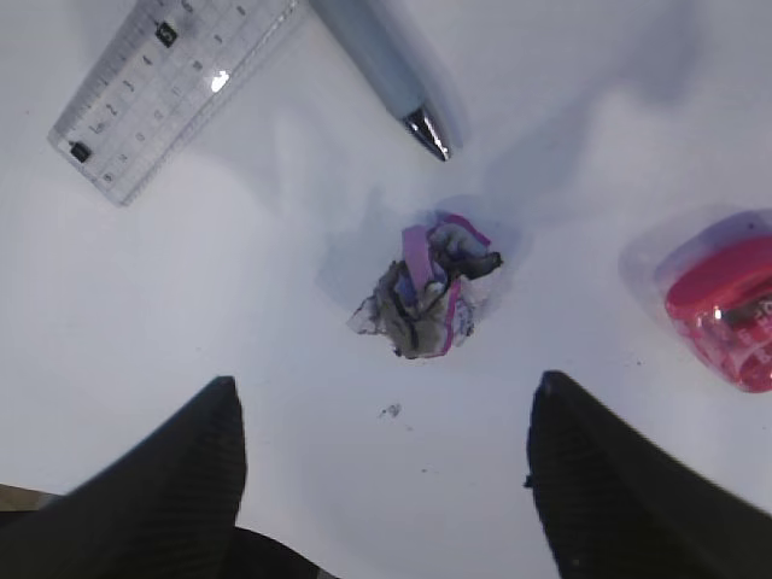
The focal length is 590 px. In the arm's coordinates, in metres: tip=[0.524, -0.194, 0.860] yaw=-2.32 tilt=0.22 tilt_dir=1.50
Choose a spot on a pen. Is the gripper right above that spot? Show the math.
Pen: pixel (352, 23)
Going straight down, the gripper lands at: (410, 266)
Gap right in the picture: about -0.018 m
Gap up in the picture: about 0.059 m
Picture right, in the arm's axes = (cos(yaw), sin(yaw)) = (cos(-2.32), sin(-2.32)) = (-0.681, -0.732)
Picture up, in the arm's axes = (-sin(yaw), cos(yaw)) = (0.732, -0.681)
Move = gap right * picture right + gap up * picture up = -0.018 * (-0.681, -0.732) + 0.059 * (0.732, -0.681) = (0.055, -0.027) m
Goal = tip + move = (0.524, -0.194) + (0.055, -0.027) = (0.579, -0.221) m
Length of the move = sqrt(0.055^2 + (-0.027)^2) = 0.061 m
Lined up (within 0.02 m)? 0.061 >= 0.02, so no
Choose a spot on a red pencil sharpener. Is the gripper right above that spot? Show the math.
Red pencil sharpener: pixel (719, 304)
Going straight down, the gripper lands at: (410, 266)
Gap right in the picture: about 0.081 m
Gap up in the picture: about -0.004 m
Picture right, in the arm's axes = (cos(yaw), sin(yaw)) = (cos(-2.32), sin(-2.32)) = (-0.681, -0.732)
Picture up, in the arm's axes = (-sin(yaw), cos(yaw)) = (0.732, -0.681)
Move = gap right * picture right + gap up * picture up = 0.081 * (-0.681, -0.732) + (-0.004) * (0.732, -0.681) = (-0.058, -0.057) m
Goal = tip + move = (0.524, -0.194) + (-0.058, -0.057) = (0.466, -0.251) m
Length of the move = sqrt((-0.058)^2 + (-0.057)^2) = 0.081 m
Lined up (within 0.02 m)? 0.081 >= 0.02, so no
